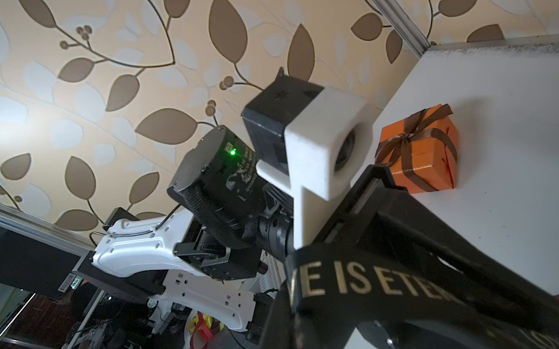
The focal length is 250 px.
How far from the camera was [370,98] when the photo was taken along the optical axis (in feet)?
2.695

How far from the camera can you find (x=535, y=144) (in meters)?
0.376

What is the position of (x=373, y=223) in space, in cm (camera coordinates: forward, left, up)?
(14.4, -5.4, -2.6)

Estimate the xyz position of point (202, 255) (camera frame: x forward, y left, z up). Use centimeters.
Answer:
(27.2, 8.0, -7.8)

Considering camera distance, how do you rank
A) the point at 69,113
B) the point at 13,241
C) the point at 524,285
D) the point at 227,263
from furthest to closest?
the point at 13,241
the point at 69,113
the point at 227,263
the point at 524,285

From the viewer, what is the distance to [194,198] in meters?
0.209

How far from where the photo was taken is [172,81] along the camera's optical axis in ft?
2.316

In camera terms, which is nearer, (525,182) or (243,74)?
(525,182)

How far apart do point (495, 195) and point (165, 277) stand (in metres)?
0.564

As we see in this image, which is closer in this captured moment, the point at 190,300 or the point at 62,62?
the point at 190,300

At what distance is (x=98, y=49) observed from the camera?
2.125 ft

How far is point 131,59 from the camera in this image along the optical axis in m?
0.670

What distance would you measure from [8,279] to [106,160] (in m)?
0.521

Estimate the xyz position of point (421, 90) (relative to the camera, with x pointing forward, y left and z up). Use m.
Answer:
(0.645, -0.373, 0.208)

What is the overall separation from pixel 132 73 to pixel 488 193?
0.835 meters

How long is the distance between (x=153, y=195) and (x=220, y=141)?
71.4cm

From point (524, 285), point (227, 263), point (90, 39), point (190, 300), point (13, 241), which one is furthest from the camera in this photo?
point (13, 241)

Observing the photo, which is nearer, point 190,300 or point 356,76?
point 190,300

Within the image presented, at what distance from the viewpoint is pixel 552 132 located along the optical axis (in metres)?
0.364

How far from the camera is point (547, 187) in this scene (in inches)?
13.47

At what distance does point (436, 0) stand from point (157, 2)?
2.193 feet

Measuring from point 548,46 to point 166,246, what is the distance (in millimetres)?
678

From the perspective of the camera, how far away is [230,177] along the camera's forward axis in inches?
8.06
